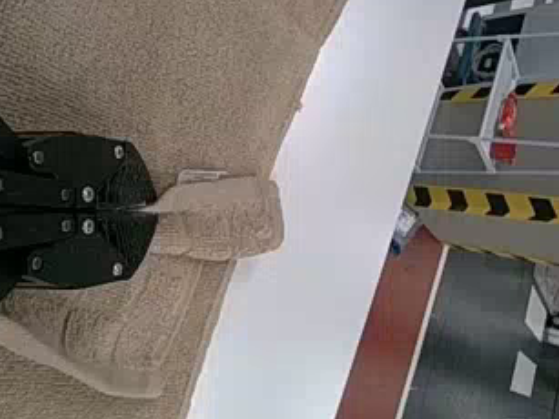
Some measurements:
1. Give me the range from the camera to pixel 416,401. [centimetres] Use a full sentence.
Along the camera's viewing axis, pixel 416,401 is 286.1 centimetres out.
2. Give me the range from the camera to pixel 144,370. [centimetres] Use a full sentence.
Along the camera's viewing axis, pixel 144,370 is 22.4 centimetres out.
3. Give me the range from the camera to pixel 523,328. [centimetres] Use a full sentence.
Along the camera's viewing axis, pixel 523,328 is 537.0 centimetres out.
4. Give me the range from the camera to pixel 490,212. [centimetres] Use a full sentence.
Along the camera's viewing axis, pixel 490,212 is 187.8 centimetres out.
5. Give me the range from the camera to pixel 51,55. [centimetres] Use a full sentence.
Along the camera's viewing axis, pixel 51,55 is 18.3 centimetres out.
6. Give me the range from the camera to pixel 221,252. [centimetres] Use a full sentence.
Along the camera's viewing axis, pixel 221,252 is 23.7 centimetres out.
